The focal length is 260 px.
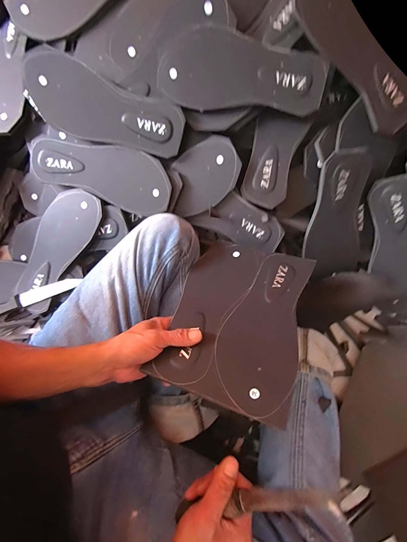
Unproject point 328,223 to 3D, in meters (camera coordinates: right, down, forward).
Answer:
(0.227, -0.086, 0.470)

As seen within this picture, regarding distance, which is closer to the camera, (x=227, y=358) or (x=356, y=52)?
(x=227, y=358)

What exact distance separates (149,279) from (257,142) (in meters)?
0.29

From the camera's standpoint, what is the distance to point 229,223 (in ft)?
1.58

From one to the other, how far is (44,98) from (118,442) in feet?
1.75

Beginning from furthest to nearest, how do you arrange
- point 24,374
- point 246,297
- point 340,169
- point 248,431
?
point 248,431 → point 340,169 → point 246,297 → point 24,374

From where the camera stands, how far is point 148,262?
397 mm

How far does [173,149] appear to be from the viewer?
43.1 centimetres

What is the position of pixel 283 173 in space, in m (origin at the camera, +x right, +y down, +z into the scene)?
(0.139, -0.170, 0.447)

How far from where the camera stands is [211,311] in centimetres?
36.5

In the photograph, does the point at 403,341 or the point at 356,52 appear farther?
the point at 403,341

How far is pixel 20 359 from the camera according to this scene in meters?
0.29

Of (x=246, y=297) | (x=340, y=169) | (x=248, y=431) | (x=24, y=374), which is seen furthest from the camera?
(x=248, y=431)

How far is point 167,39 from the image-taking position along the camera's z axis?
0.38 m

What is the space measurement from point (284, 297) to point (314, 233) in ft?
0.58

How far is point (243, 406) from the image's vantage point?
0.28 meters

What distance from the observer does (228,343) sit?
1.082 feet

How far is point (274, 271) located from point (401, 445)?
1.219 feet

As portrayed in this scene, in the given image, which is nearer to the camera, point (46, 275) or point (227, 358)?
point (227, 358)

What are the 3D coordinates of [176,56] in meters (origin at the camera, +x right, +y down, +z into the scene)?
(-0.040, -0.318, 0.384)

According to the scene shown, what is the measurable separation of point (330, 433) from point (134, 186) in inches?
20.23

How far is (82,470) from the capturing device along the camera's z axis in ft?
1.07

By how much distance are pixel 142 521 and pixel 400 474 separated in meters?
0.45
